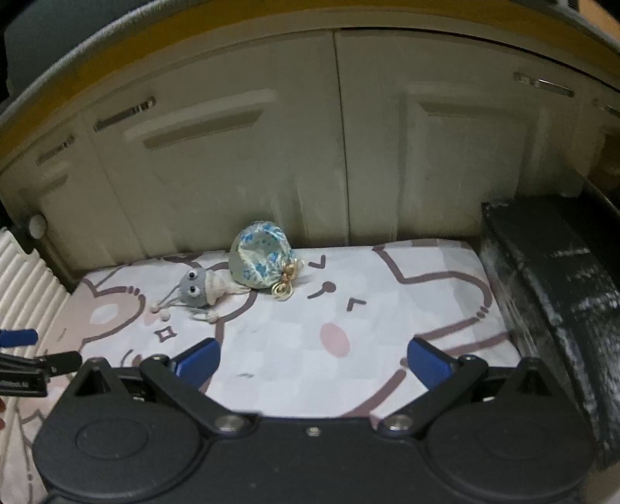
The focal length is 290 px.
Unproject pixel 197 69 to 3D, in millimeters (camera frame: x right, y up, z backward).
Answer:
(-130, 218, -240)

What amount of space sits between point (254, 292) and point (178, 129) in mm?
230

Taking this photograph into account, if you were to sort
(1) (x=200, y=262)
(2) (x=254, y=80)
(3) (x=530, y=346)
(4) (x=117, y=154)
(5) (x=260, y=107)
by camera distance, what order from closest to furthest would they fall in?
1. (3) (x=530, y=346)
2. (2) (x=254, y=80)
3. (5) (x=260, y=107)
4. (4) (x=117, y=154)
5. (1) (x=200, y=262)

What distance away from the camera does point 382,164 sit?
12.93 inches

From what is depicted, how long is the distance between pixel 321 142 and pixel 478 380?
11.89 inches

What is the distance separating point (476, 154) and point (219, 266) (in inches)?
15.14

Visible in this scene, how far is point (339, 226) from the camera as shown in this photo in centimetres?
39.6

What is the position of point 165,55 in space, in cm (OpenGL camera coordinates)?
(-15.9, 22.5, -21.1)

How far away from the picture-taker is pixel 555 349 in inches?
7.46

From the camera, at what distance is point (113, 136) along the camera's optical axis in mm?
286

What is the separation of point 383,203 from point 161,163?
300mm

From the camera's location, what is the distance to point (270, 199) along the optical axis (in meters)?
0.368

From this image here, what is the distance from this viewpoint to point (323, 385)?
267mm

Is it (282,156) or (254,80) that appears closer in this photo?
(254,80)

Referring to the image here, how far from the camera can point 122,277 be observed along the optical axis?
41.6cm

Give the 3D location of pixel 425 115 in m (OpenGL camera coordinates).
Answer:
(0.124, 0.175, -0.279)

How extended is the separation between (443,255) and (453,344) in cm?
13.9

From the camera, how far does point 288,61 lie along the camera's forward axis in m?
0.242

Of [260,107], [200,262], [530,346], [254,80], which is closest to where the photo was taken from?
[530,346]

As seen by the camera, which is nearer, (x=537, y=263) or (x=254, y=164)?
(x=537, y=263)

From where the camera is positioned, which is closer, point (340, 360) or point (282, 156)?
point (340, 360)

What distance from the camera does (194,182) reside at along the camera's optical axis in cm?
34.8

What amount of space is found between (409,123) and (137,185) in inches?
14.57
